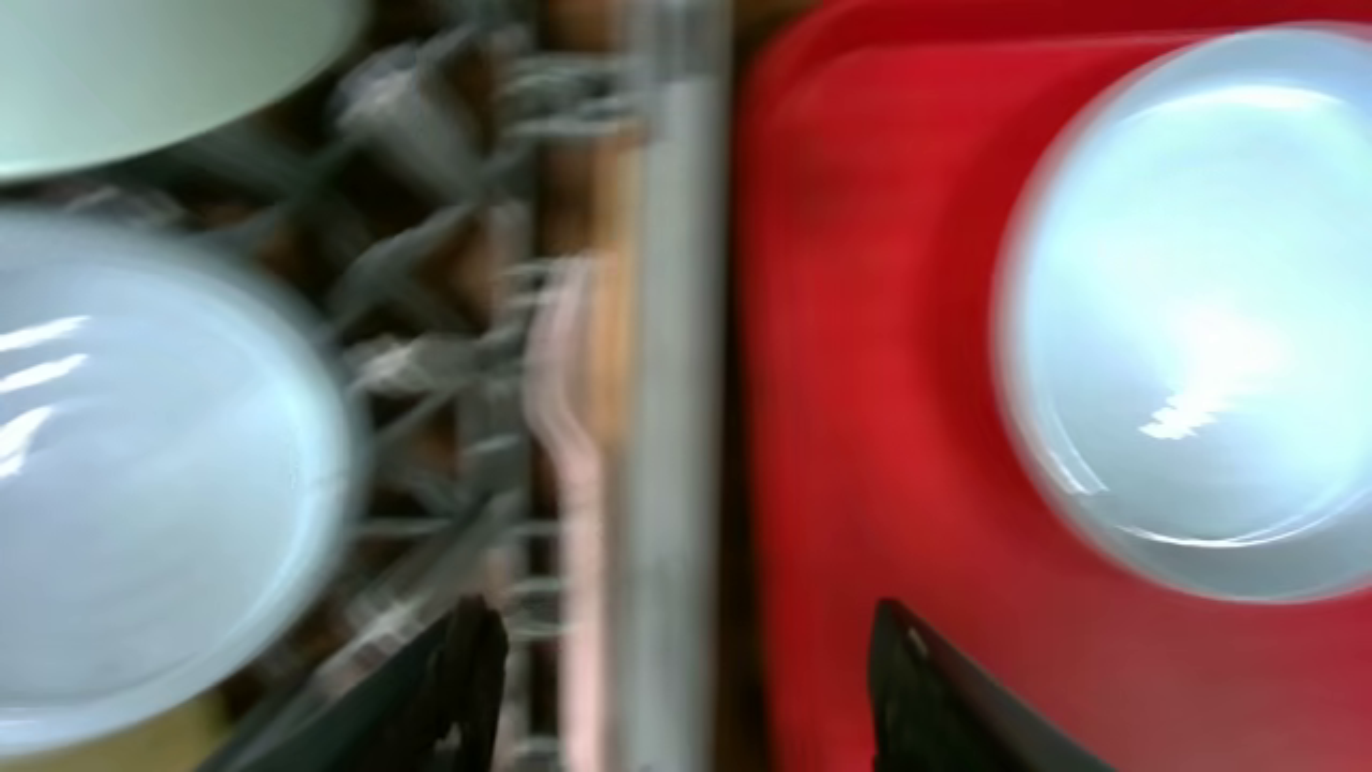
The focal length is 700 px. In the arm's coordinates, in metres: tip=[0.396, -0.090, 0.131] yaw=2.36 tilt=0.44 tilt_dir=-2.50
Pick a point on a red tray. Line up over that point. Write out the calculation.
Red tray: at (912, 97)
Where the gripper would land: (656, 478)
Offset right in the picture ≈ 0.084 m
Offset up in the picture ≈ 0.127 m
Picture right, in the arm's axes = (cos(yaw), sin(yaw)) = (cos(2.36), sin(2.36)) = (-0.710, 0.704)
Picture up, in the arm's axes = (-sin(yaw), cos(yaw)) = (-0.704, -0.710)
Move = offset right × picture right + offset up × picture up = 0.084 × (-0.710, 0.704) + 0.127 × (-0.704, -0.710) = (-0.149, -0.031) m
Goal = tip + move = (0.396, -0.090) + (-0.149, -0.031) = (0.247, -0.121) m
Distance to move = √((-0.149)² + (-0.031)²) = 0.152 m
Lined up before the move (within 0.02 m)? 0.152 ≥ 0.02, so no
